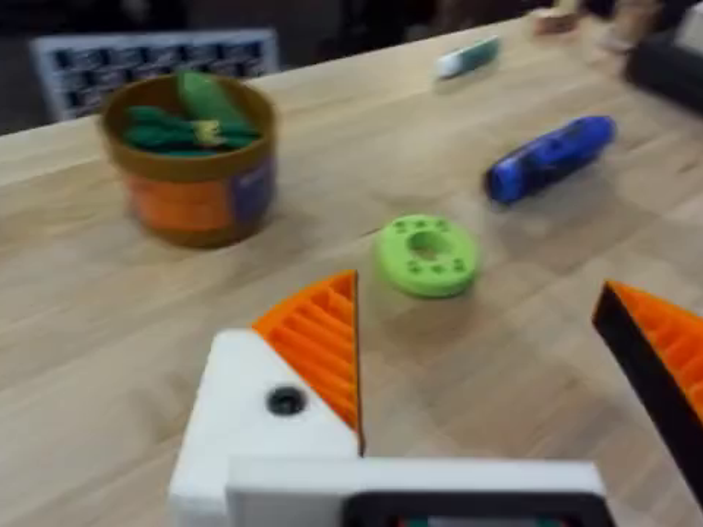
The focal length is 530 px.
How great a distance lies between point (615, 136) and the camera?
0.67 m

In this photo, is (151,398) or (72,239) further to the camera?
(72,239)

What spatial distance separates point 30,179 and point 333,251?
0.30 m

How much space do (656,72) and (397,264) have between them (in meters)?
0.56

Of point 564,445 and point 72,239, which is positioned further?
point 72,239

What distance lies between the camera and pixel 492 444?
35.7 cm

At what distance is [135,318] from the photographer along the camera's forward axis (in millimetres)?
404

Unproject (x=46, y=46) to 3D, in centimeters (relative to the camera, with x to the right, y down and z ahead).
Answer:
(-78.9, -56.2, 138.6)

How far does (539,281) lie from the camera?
1.537 ft

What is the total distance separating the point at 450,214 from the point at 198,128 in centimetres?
24.8

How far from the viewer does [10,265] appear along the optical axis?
0.43m

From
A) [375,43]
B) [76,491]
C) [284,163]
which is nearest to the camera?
[76,491]

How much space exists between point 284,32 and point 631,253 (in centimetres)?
285.6

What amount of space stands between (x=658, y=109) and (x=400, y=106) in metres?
0.36

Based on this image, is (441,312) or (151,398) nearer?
(151,398)

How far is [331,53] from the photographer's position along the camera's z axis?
106.39 inches

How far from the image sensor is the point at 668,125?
0.70 m

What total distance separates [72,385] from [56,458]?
0.05m

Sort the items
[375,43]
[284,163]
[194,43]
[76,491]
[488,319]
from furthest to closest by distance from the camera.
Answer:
[375,43] → [194,43] → [284,163] → [488,319] → [76,491]

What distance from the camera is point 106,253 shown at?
449 millimetres

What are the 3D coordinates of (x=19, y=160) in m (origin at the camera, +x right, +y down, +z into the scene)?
(-0.329, -0.102, 0.531)

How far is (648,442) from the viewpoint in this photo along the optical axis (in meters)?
0.37

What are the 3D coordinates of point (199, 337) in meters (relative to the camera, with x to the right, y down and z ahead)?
(-0.113, 0.055, 0.397)
